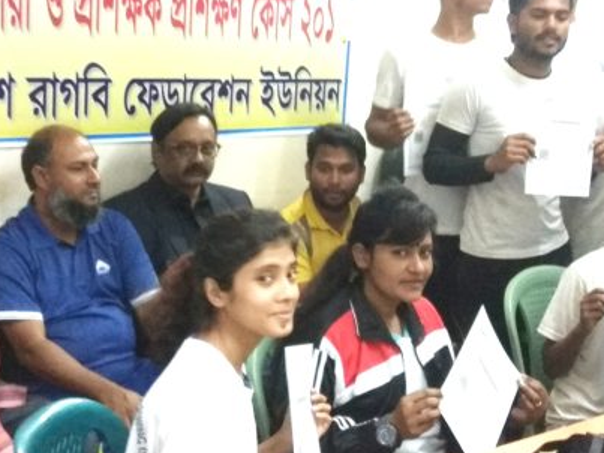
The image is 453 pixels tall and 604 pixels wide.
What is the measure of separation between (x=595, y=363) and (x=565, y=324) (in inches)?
5.1

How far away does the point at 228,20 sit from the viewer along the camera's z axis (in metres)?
3.39

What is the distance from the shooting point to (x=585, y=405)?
8.29 ft

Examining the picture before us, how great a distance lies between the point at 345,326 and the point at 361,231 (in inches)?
9.2

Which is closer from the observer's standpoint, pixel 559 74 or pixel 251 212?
pixel 251 212

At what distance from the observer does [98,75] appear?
3122 millimetres

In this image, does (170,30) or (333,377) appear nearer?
(333,377)

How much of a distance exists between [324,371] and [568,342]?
2.44ft

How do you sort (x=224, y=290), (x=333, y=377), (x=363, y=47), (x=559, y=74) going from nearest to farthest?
(x=224, y=290), (x=333, y=377), (x=559, y=74), (x=363, y=47)

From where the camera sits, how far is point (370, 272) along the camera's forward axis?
227cm

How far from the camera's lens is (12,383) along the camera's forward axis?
273 centimetres

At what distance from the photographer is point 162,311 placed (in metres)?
2.04

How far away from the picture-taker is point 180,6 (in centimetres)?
326

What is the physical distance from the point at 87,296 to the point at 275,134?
3.70 ft

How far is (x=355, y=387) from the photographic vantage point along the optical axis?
2.16 m

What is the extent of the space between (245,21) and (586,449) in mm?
2146

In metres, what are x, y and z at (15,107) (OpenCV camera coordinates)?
(-0.86, -0.36, 2.96)

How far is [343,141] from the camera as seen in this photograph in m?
3.15

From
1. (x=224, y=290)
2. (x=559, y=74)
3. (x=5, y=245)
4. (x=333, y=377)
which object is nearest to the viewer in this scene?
(x=224, y=290)

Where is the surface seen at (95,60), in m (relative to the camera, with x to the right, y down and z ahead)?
(-0.65, -0.53, 3.10)

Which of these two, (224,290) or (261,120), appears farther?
(261,120)

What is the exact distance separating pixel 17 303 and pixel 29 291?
51 mm

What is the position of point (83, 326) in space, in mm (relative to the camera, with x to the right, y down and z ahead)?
(-613, 279, 2765)
